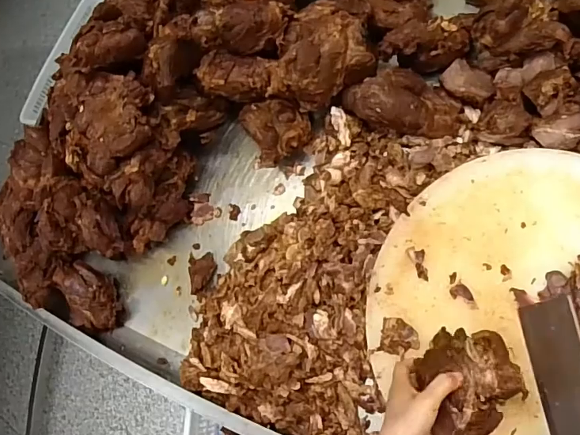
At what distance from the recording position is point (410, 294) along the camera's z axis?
569 mm

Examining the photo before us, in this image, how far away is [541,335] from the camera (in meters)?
0.397

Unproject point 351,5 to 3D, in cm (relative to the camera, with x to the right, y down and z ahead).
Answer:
(6.5, -30.0, 64.7)

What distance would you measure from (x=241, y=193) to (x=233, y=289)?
0.505 ft

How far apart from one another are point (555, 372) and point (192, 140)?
610 millimetres

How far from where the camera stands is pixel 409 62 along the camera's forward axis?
0.674 meters

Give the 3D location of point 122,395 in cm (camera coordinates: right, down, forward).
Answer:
(-67.8, 61.7, 170.9)

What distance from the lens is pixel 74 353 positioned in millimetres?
1844

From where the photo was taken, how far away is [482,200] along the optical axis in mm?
576

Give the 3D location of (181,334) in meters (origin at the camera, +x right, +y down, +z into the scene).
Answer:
(-0.167, 0.163, 0.707)

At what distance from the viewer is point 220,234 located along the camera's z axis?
72.9 centimetres

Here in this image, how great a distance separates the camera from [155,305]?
0.750m

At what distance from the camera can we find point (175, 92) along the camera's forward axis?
27.83 inches

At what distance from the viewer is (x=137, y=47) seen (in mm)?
645
